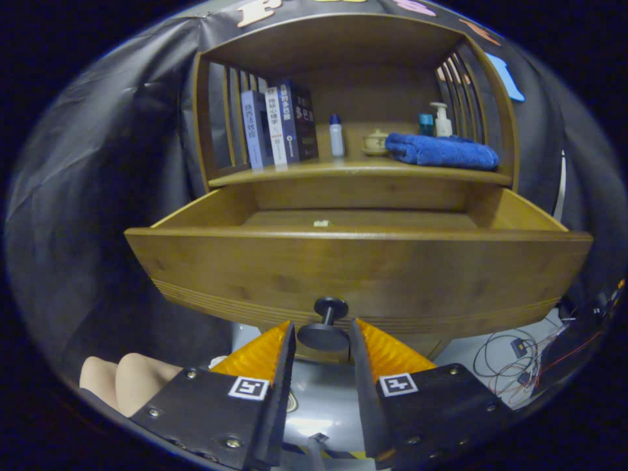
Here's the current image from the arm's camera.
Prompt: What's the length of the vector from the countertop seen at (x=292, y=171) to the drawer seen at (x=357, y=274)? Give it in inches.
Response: 9.5 in

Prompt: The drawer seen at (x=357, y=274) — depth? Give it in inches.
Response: 5.4 in

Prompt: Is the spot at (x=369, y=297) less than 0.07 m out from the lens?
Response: no

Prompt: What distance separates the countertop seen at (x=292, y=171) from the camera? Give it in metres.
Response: 0.319 m

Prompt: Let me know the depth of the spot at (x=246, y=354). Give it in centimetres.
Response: 9.0 cm

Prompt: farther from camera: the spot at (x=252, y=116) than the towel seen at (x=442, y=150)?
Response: yes

